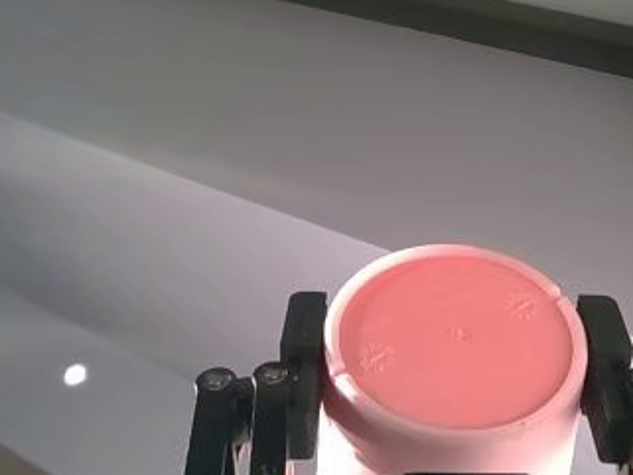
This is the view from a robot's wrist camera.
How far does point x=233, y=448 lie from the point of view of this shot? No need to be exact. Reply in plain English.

The estimated depth of point x=233, y=448 from the camera is 142 mm.

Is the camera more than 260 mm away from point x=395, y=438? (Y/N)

N.

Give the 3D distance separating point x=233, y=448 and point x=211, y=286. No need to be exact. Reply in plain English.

The segment joining point x=233, y=448 and point x=211, y=286 has a length of 910 mm.

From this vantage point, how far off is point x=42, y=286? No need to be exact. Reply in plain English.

The camera's distance to point x=42, y=286 comes out to 1439 mm.

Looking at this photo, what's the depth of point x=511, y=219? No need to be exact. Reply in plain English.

The depth of point x=511, y=219 is 755 mm.

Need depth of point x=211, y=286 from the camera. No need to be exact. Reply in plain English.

The photo places point x=211, y=286 at a depth of 1044 mm.

